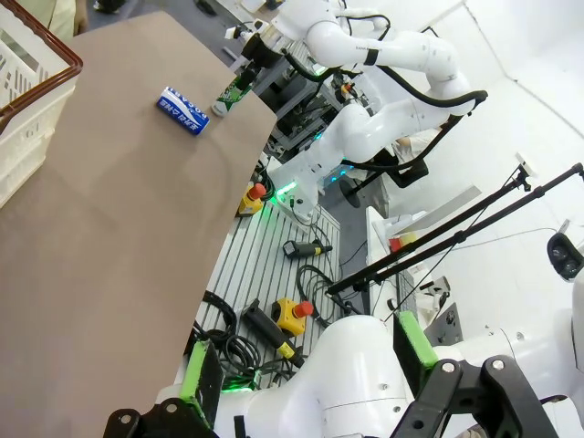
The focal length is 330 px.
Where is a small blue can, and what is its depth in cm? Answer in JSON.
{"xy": [171, 102], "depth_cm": 71.4}
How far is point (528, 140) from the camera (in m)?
2.05
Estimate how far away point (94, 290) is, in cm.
42.4
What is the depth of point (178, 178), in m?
0.69
